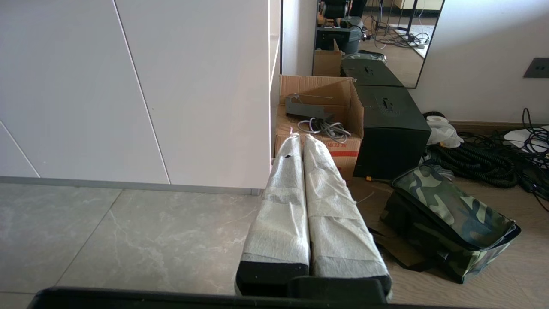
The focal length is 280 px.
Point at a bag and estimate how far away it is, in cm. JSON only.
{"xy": [456, 231], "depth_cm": 75.2}
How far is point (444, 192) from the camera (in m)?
0.860
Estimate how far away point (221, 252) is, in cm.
88.4
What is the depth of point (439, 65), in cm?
124.7
